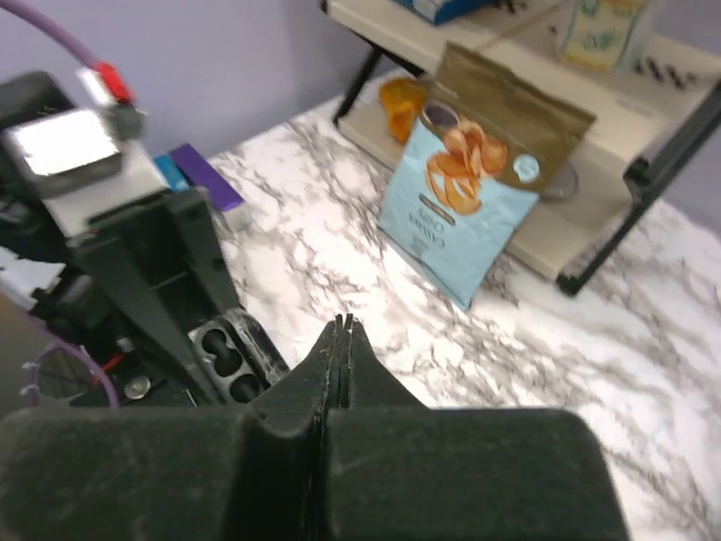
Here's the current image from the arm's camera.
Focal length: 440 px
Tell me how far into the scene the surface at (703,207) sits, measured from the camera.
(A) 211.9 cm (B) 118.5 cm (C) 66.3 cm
(C)
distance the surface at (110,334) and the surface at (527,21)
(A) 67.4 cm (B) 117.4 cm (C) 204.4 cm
(A)
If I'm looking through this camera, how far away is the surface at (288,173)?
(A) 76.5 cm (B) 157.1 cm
(A)
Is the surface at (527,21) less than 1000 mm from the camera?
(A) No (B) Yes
(B)
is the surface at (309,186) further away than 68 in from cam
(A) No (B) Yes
(A)
